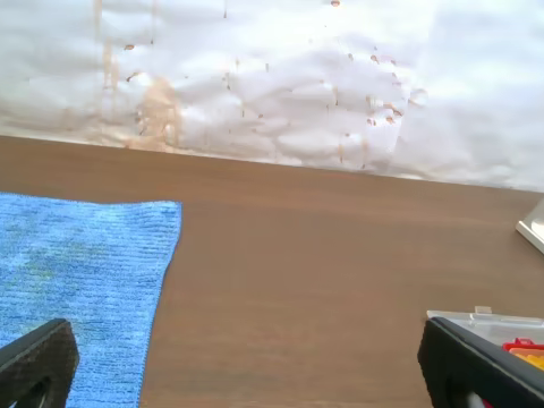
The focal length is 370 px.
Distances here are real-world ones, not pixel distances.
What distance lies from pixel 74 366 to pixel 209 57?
0.52 meters

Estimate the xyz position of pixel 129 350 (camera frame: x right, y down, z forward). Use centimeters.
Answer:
(-11.0, 11.3, 27.3)

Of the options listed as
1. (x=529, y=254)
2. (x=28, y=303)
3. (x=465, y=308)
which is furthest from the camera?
(x=529, y=254)

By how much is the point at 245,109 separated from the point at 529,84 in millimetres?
443

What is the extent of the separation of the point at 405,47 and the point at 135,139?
1.449 ft

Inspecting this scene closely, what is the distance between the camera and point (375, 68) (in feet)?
1.88

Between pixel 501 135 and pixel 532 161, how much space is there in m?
0.08

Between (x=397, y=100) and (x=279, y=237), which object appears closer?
(x=279, y=237)

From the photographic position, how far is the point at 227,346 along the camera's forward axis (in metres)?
0.30

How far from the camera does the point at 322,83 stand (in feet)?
1.89

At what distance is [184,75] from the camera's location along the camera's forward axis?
0.55 m

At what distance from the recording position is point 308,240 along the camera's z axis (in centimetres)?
44.4

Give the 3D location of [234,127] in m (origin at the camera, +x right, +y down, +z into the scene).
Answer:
(-0.063, -0.124, 0.596)

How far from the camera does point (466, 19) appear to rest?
0.55m

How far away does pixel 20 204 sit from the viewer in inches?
16.06

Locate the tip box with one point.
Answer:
(542, 347)

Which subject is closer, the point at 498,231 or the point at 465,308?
the point at 465,308

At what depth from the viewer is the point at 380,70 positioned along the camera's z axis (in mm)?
575
